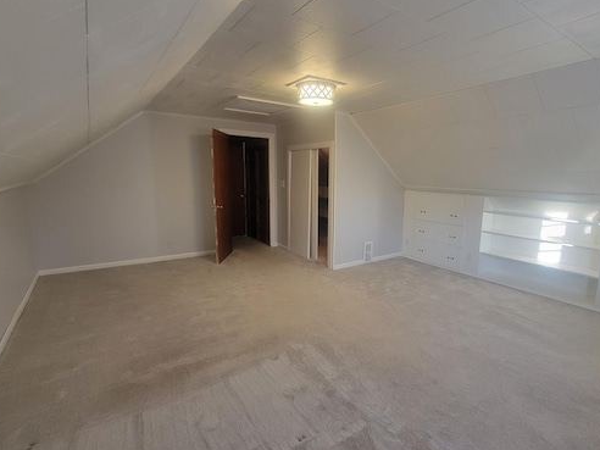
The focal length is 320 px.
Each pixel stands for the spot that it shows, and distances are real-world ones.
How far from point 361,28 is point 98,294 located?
3697mm

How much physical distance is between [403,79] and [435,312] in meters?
2.22

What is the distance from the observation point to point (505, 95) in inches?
105

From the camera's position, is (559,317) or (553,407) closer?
(553,407)

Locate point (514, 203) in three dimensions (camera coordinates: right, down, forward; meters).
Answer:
(2.78, -0.28, 3.86)

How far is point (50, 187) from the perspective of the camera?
171 inches

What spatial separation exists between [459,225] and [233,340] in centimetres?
332

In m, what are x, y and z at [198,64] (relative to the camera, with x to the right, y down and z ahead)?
(-0.75, -1.22, 2.53)

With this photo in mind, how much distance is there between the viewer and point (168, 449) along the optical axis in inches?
66.5

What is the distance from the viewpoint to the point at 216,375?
2259 millimetres

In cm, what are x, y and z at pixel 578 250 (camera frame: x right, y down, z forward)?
(325, 30, 340)

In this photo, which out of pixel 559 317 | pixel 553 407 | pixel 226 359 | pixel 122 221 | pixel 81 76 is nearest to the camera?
pixel 81 76

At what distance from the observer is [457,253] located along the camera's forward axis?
432 cm

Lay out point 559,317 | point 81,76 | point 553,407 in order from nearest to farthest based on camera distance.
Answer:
point 81,76 → point 553,407 → point 559,317

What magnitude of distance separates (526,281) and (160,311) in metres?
4.23

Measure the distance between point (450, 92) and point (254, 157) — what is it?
172 inches

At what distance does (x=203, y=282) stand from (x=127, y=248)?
149 cm

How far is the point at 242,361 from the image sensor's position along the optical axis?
7.88 ft

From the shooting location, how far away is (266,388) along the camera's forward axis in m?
2.09

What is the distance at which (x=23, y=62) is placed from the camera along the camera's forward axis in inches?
33.0

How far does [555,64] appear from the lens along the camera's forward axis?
2.15 m

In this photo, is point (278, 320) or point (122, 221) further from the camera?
point (122, 221)

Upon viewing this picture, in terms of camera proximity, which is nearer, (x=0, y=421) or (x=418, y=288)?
(x=0, y=421)
